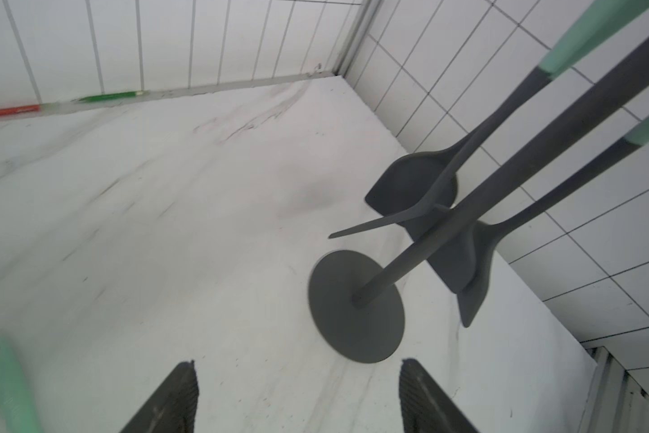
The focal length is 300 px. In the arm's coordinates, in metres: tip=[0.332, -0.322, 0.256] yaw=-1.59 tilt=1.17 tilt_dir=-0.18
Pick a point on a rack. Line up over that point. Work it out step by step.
Rack: pixel (361, 331)
Where the gripper would land: (201, 427)
Gap right in the image ≈ 0.175 m
Gap up in the image ≈ 0.094 m
Image right, in the arm's axes = (cos(yaw), sin(yaw)) = (cos(-1.59), sin(-1.59)) = (-0.019, -1.000)
Image up, in the arm's axes = (-sin(yaw), cos(yaw)) = (1.000, -0.019)
Move = gap right × image right + gap up × image up = 0.175 × (-0.019, -1.000) + 0.094 × (1.000, -0.019) = (0.091, -0.177) m
Goal = tip + move = (0.332, -0.322) + (0.091, -0.177) = (0.423, -0.499) m
Length of the move = √(0.091² + (-0.177)²) = 0.199 m
Lined up before moving (within 0.02 m)? 0.199 ≥ 0.02, so no
